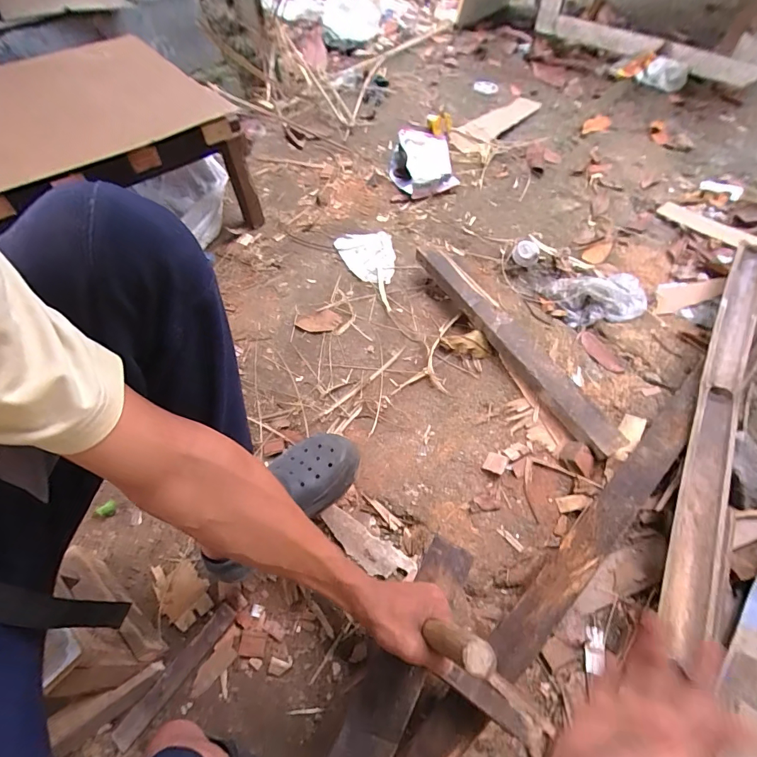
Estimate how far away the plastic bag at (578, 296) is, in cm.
101.7
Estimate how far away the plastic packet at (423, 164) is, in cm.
128.8
